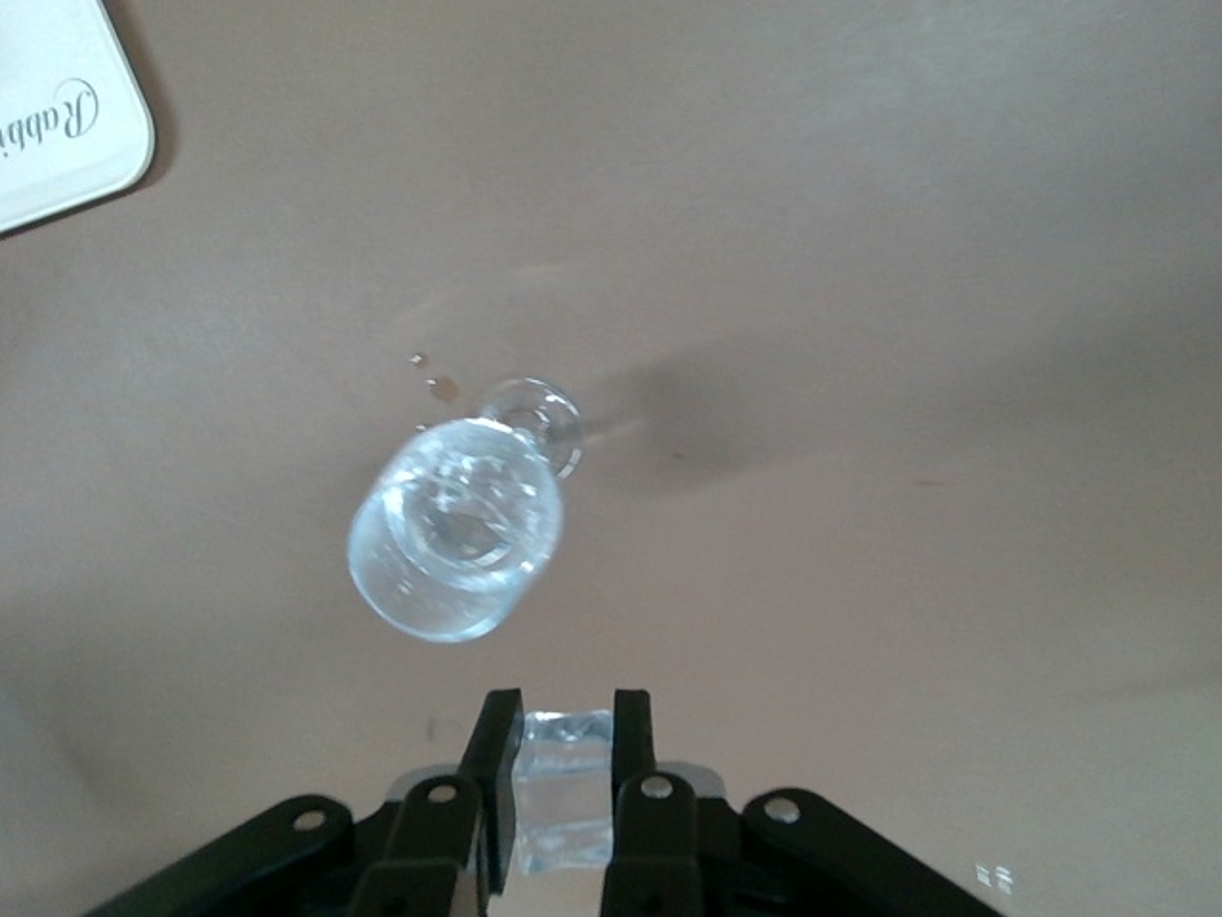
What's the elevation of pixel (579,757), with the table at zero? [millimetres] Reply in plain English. It's 314 mm up.
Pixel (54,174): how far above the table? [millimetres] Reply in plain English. Its height is 0 mm.
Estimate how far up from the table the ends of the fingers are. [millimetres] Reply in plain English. The tips are 299 mm up.
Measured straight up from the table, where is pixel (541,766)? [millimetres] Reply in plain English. Its height is 316 mm.
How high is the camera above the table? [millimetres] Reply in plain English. It's 439 mm up.
